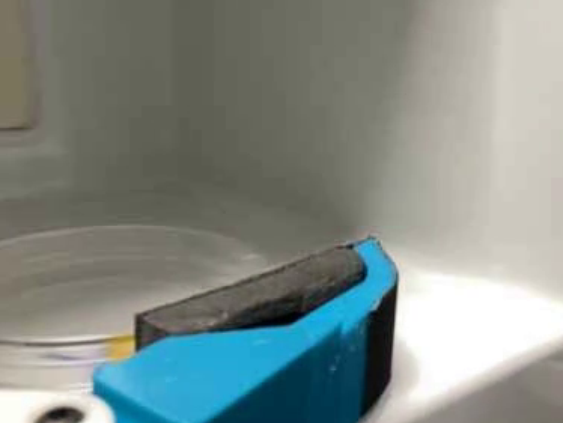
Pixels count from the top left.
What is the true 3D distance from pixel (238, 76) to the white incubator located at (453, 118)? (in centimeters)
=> 13.8 centimeters
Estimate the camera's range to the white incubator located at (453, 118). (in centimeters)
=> 22.6 centimeters
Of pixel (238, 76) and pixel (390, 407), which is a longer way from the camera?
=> pixel (238, 76)
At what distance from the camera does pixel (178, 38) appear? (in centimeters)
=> 37.2 centimeters
